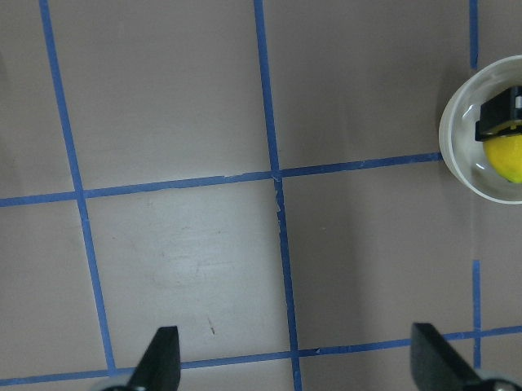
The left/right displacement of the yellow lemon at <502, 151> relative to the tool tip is 23.4 cm right.
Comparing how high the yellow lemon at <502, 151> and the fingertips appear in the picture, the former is higher.
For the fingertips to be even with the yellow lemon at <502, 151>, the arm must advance 24.3 cm.
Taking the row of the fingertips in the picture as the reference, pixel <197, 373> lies below it.
